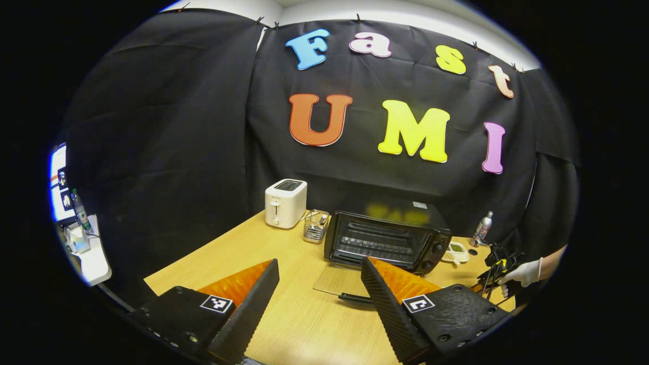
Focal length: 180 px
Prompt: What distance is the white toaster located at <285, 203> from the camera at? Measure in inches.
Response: From the viewpoint of this photo, the white toaster located at <285, 203> is 23.2 inches away.

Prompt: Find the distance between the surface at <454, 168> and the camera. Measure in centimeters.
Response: The depth of the surface at <454, 168> is 65.1 centimeters.

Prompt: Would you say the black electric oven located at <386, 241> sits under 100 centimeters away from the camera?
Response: Yes.

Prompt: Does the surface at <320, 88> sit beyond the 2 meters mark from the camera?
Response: No.

